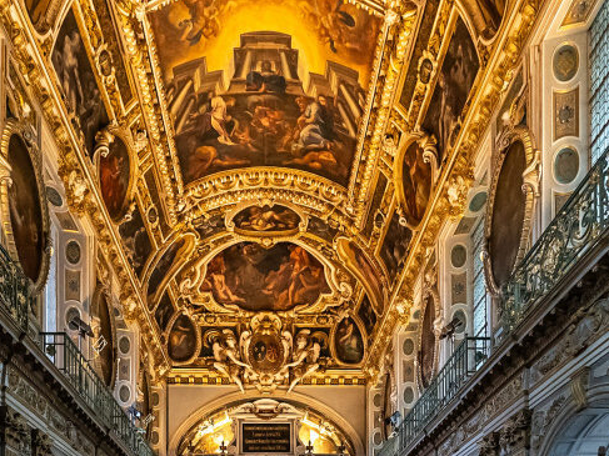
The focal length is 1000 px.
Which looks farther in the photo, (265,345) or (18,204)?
(265,345)

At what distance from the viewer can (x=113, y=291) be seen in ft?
81.1

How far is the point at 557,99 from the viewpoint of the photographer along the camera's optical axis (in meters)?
13.7

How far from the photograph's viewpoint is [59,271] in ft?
63.7

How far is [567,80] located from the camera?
13.7 m

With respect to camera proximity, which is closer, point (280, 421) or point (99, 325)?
point (99, 325)

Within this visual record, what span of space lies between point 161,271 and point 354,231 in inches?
262

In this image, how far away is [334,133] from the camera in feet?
86.7

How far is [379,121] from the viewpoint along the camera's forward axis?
906 inches

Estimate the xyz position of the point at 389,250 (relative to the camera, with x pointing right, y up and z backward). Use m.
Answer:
(2.35, -0.62, -27.67)

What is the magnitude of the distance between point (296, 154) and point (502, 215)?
13.1 metres

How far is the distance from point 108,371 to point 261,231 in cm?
1020

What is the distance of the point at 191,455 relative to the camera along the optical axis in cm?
3819

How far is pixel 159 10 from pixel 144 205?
7.50 m

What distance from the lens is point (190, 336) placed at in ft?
125

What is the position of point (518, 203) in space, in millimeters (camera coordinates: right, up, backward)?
(3226, 377, -15194)

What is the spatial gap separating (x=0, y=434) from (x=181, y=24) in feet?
35.7

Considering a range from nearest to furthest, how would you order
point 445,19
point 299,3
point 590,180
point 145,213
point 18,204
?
point 590,180 → point 18,204 → point 445,19 → point 299,3 → point 145,213

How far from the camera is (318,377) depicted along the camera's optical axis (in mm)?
38683

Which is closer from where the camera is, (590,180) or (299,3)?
(590,180)

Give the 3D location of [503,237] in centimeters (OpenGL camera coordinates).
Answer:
(318, -16, -1607)

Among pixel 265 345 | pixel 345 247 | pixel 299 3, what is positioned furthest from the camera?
pixel 265 345

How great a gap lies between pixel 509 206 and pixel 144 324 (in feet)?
56.2
